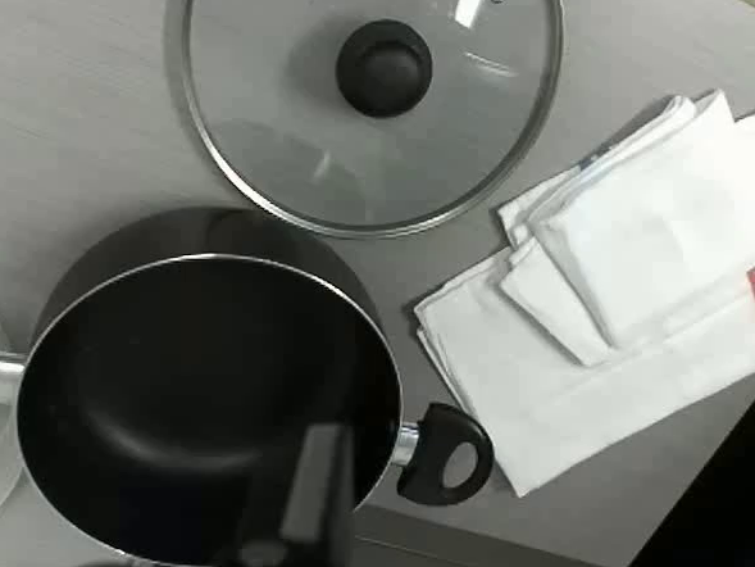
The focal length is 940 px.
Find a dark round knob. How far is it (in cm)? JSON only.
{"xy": [383, 63], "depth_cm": 55.2}
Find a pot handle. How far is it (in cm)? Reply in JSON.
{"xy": [446, 429], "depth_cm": 65.4}
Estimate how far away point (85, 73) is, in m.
0.573
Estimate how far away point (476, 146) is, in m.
0.645
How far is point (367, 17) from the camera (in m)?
0.589
